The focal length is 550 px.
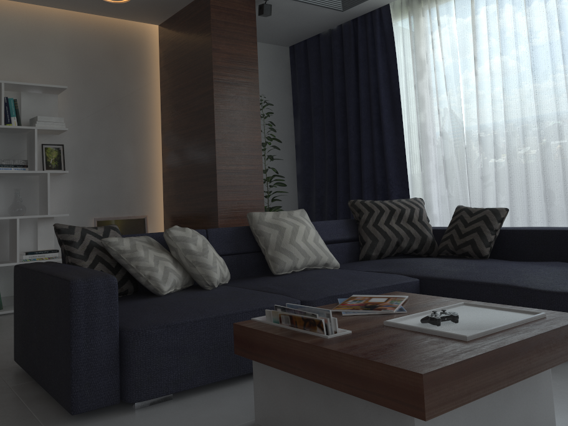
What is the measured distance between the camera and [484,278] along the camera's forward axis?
9.29ft

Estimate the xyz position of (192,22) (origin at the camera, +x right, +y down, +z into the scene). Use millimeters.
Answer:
(-802, -1669, 4686)

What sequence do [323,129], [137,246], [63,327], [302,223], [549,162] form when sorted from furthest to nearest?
[323,129] > [549,162] > [302,223] > [137,246] > [63,327]

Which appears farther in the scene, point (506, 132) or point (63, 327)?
point (506, 132)

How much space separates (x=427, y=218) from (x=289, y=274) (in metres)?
1.30

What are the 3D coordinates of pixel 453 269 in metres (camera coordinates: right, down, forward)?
(0.94, 0.31, 3.11)

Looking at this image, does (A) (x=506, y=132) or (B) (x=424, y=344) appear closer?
(B) (x=424, y=344)

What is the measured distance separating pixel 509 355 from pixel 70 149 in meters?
4.35

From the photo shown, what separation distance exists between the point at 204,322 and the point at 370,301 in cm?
67

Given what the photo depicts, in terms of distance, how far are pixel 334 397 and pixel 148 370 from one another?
2.70 ft

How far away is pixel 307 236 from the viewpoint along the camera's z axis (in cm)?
344

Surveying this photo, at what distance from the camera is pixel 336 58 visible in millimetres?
5569

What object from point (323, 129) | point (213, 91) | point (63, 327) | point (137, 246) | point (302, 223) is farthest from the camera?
point (323, 129)

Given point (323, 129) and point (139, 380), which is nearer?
point (139, 380)

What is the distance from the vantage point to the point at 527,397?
1.66m

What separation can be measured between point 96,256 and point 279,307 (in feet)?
4.03

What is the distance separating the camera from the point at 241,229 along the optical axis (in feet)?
11.4

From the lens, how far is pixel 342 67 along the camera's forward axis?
5.58 metres

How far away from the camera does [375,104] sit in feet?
17.1

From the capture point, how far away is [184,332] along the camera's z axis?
220 centimetres

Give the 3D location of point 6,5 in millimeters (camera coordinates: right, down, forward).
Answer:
(-2378, -1768, 4578)

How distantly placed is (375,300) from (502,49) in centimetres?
291

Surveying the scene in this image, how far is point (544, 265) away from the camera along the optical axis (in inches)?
121
